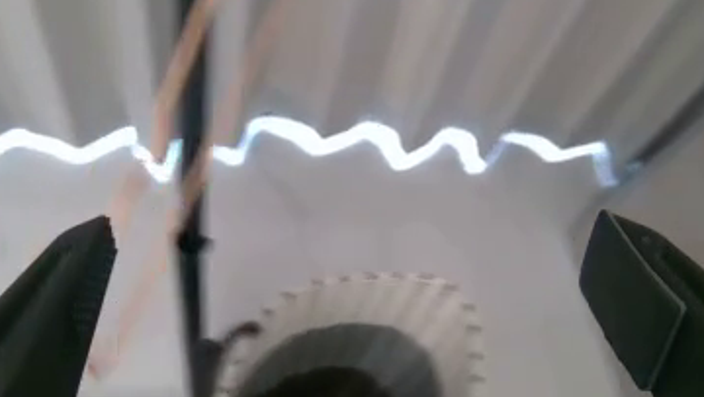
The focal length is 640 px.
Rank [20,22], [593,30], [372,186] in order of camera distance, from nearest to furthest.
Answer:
[20,22] < [593,30] < [372,186]

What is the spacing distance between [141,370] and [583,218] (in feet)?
3.559

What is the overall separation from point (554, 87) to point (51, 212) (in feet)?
3.773

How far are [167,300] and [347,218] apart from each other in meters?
0.451

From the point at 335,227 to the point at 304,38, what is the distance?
420mm

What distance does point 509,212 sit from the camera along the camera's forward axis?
156.7cm

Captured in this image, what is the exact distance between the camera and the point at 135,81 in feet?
4.340

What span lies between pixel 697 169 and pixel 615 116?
1.050 ft

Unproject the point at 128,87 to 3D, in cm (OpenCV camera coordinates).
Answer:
(-48.4, -24.1, 134.8)

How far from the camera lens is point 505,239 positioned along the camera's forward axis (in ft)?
5.004

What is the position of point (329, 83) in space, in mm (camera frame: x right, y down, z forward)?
(-55, -259, 1450)

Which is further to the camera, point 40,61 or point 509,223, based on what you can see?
point 509,223

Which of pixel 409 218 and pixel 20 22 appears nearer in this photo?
pixel 20 22

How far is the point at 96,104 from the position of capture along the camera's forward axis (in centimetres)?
134.7

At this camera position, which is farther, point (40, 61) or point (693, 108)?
point (693, 108)

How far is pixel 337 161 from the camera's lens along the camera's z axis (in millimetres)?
1551

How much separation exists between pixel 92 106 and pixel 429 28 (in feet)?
2.386

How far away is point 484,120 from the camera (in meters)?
1.566

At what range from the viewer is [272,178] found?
4.886 ft

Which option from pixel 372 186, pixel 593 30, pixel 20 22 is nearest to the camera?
pixel 20 22

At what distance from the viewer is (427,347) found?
3.311 feet

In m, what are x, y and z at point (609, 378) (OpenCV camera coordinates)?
(0.557, 0.393, 1.391)

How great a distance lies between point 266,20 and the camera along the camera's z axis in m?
1.278
